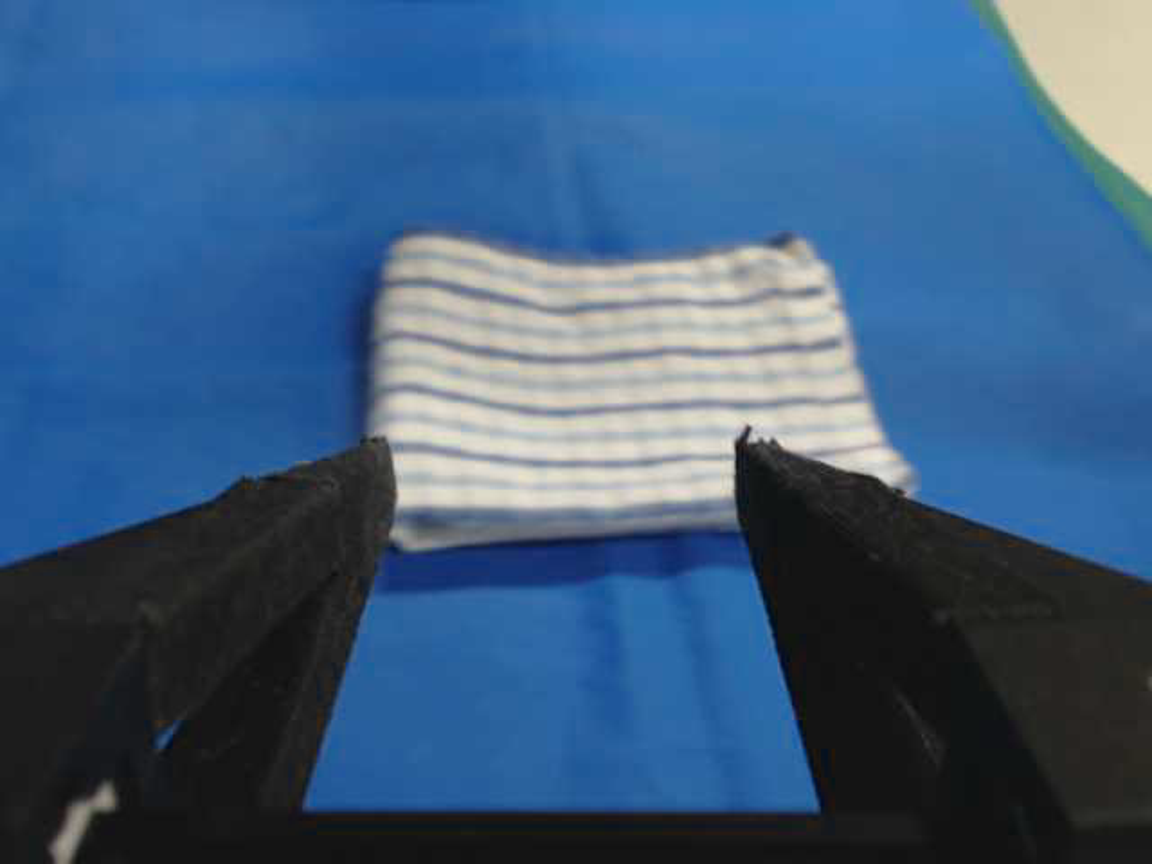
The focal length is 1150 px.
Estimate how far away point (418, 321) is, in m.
0.434
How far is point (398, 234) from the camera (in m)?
0.482
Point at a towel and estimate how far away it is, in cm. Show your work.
Position in the image: (621, 382)
Edges: (367, 395), (856, 363)
Span in the image = sqrt((856 - 367)**2 + (395 - 363)**2) = 490 px
Actual span ~ 18.1 cm
Depth = focal length * actual span / span in the image = 1150 * 18.1 / 490 = 42.5 cm
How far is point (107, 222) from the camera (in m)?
0.477
